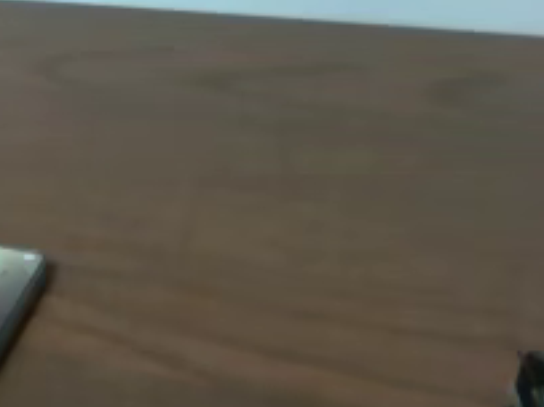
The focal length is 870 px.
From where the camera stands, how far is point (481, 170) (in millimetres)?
466

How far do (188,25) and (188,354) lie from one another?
1.022 feet

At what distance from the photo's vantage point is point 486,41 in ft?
1.949

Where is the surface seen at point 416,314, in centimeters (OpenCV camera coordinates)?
(5.3, 4.3, 37.3)

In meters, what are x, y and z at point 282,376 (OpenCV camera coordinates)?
(0.002, 0.063, 0.338)

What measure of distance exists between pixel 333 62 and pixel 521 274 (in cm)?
20.4

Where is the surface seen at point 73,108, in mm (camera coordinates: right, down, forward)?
(-114, -55, 496)

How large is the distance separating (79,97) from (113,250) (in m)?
0.149

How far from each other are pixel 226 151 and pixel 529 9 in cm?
24.9

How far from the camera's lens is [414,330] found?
366 millimetres

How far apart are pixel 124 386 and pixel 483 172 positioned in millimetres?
223

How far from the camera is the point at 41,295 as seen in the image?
36.1 centimetres

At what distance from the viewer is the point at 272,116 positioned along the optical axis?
49.8 cm

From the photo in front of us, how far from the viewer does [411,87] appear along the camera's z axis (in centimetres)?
53.6

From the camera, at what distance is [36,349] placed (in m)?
0.335

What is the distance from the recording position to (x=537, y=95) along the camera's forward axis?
53.4cm

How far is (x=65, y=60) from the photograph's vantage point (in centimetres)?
54.5
